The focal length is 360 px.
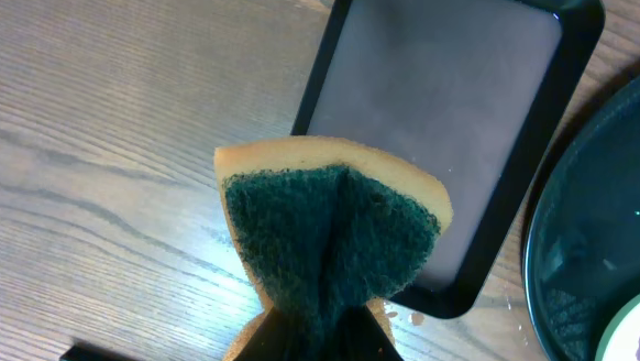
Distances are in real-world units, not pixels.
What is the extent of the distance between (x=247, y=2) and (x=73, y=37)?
6.42 inches

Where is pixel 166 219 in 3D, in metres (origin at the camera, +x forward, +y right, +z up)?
(0.340, -0.146, -0.037)

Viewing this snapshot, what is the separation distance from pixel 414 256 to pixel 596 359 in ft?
1.162

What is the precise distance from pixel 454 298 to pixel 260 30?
0.288 meters

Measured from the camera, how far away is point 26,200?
0.347 metres

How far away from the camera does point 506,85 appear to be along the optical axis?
0.295 metres

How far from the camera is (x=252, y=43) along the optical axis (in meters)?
0.307

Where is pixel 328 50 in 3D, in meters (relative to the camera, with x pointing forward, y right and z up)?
(0.292, 0.007, 0.107)

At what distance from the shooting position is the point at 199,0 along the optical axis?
30.4 centimetres

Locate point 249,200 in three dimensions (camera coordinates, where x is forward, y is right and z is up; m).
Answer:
(0.077, -0.015, -0.004)

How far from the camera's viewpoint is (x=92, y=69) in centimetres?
32.1

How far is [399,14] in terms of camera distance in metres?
0.291

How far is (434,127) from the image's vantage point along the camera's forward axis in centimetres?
30.5

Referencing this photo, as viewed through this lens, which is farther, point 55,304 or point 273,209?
point 55,304

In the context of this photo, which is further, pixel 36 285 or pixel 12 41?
pixel 36 285

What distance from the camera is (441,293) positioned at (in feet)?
1.068

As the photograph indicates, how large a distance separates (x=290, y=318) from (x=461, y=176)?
0.889ft

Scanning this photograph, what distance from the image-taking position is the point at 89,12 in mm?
312

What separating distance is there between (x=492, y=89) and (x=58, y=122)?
0.391 meters

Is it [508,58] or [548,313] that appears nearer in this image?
[508,58]

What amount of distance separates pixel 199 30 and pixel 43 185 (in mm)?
215

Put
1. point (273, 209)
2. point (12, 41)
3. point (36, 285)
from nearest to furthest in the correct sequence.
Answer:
point (273, 209) → point (12, 41) → point (36, 285)

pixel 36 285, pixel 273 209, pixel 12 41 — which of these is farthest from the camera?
pixel 36 285
